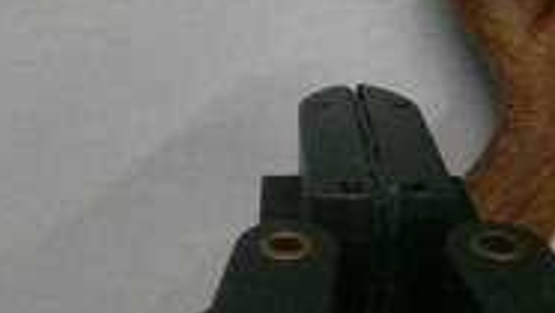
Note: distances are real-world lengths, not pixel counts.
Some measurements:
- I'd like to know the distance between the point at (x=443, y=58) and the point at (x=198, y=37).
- Approx. 5.0 centimetres
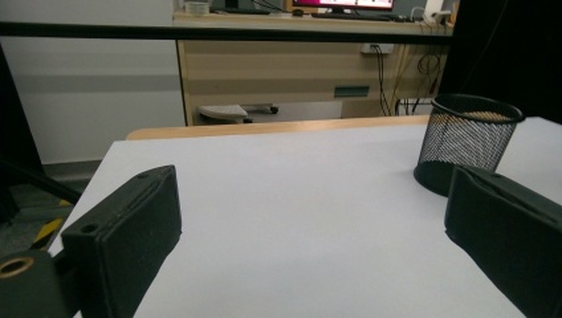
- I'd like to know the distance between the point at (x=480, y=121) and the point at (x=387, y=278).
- Approx. 18.4 centimetres
